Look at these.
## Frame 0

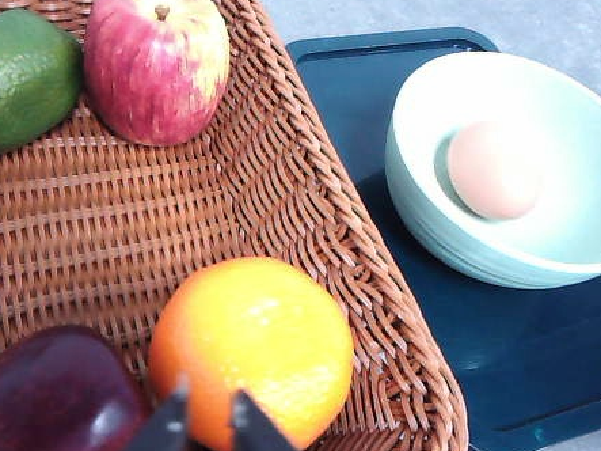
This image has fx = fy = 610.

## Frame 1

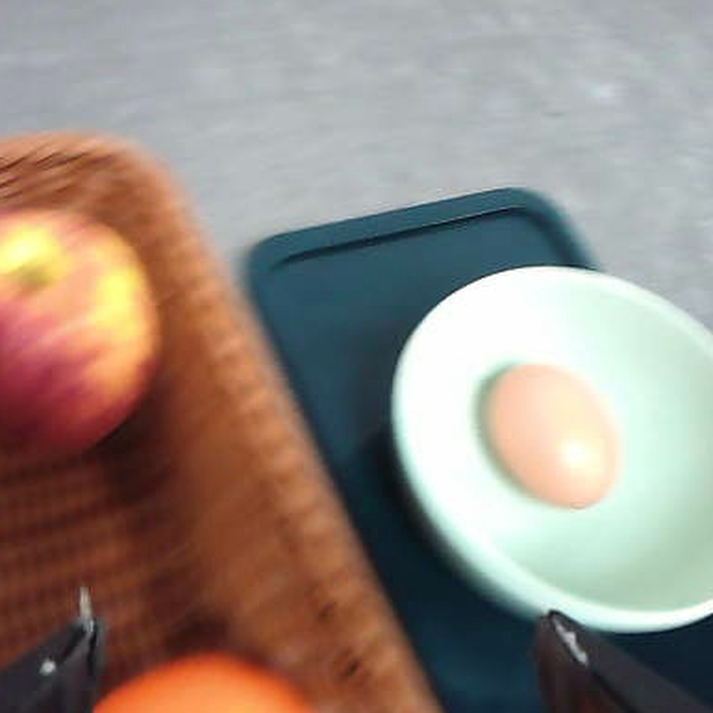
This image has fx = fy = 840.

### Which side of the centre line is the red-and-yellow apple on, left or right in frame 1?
left

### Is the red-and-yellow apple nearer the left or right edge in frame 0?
left

